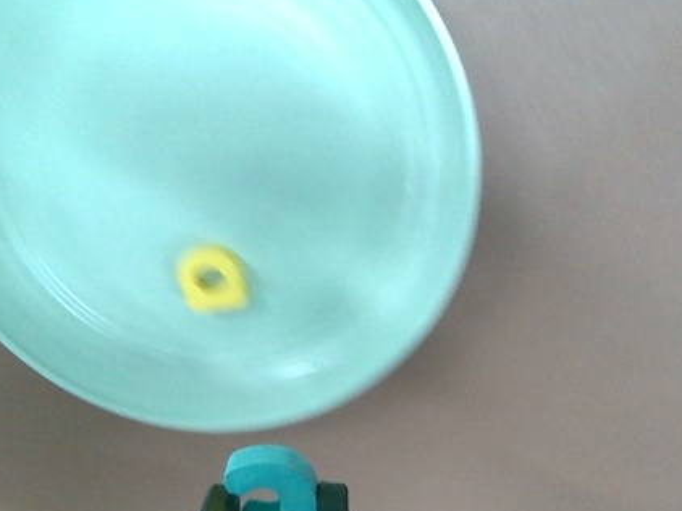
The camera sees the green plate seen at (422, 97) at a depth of 0.213m.
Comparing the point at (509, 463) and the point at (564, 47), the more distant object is the point at (509, 463).
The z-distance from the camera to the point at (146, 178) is 0.233m.
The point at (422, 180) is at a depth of 0.224m.
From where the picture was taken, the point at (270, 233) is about 0.239m away.
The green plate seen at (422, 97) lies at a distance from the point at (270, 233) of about 0.074m.
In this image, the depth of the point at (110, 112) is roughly 0.225m.
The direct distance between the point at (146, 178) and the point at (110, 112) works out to 0.026m.
